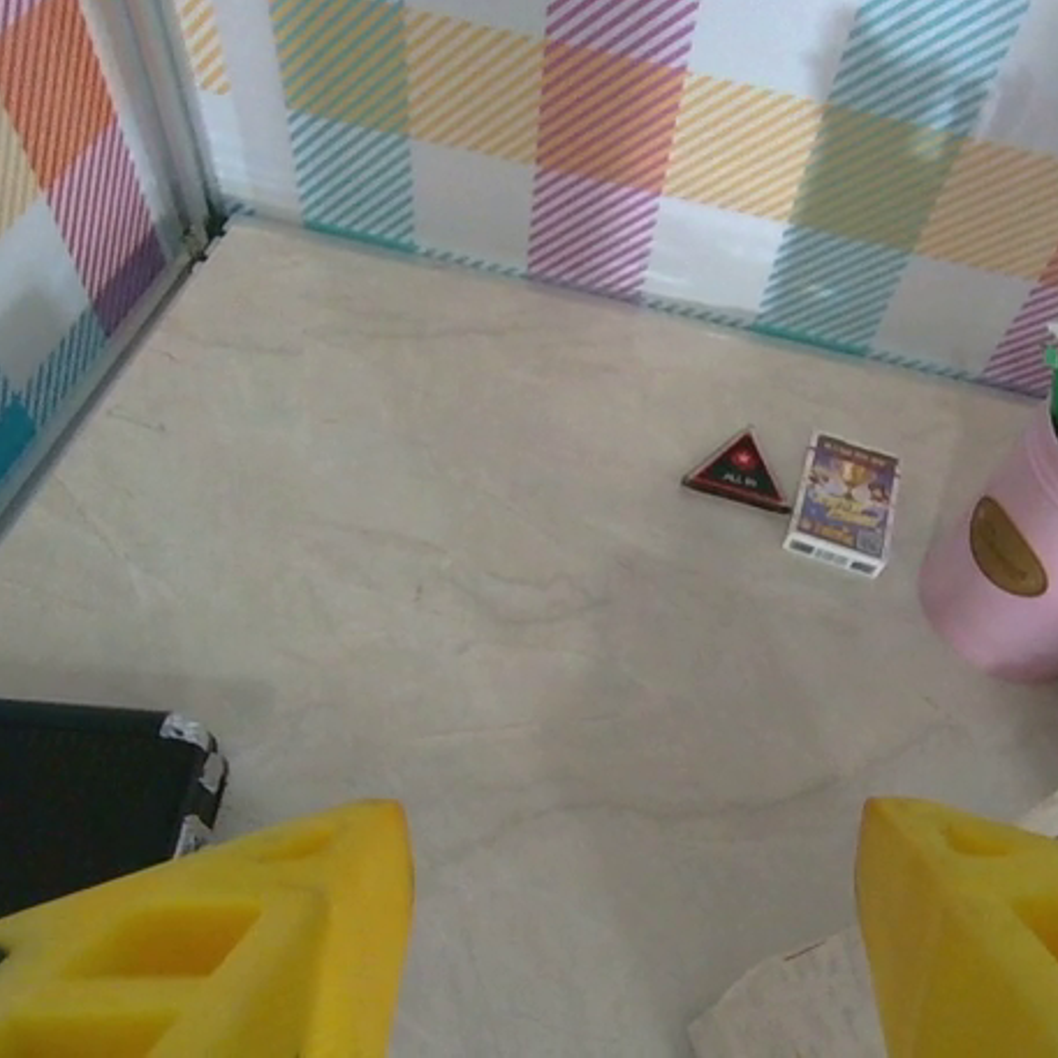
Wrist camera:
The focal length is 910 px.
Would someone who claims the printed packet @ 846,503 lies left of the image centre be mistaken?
yes
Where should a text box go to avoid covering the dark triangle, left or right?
left
